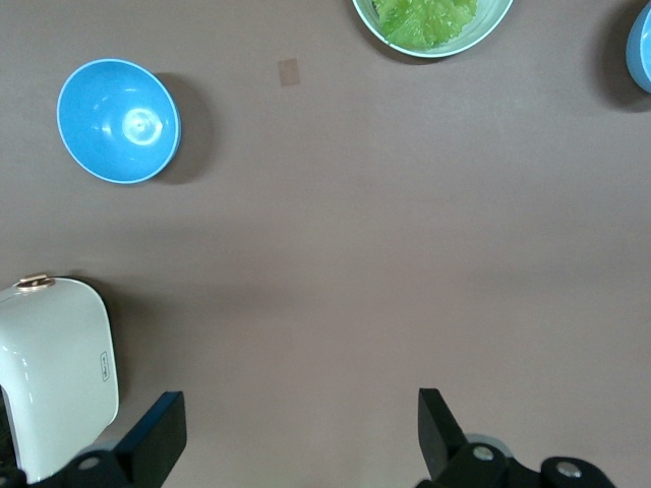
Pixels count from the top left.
- What left-right and up-down translation of the end effector aligns it with the blue bowl near [118, 121], leaving depth alone? Use millimetres. Digits only. Positive means right and down.
= [-245, -188]
- how far forward along the tool axis is the white appliance relative to the finger tips
Use millimetres. Digits only.
= 269
- Looking at the gripper, is the white appliance off to its left or its right?
= left
- How far should the end effector advance along its axis to be level with the blue bowl near [118, 121]? Use millimetres. Digits only.
= 327
